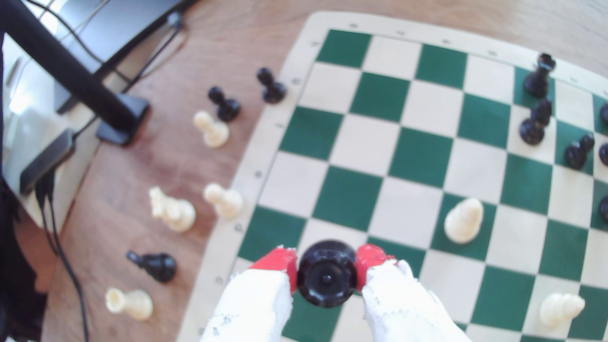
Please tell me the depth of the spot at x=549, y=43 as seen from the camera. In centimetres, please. Depth: 24.4 cm.
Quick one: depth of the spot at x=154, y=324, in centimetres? Roughly 22.6 cm.
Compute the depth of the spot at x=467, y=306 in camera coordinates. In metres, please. Maybe 0.194 m.
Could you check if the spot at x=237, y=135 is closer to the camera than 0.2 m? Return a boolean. false
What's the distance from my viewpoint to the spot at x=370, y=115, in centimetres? Roughly 25.0 cm.
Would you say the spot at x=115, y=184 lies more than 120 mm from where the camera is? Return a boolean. true
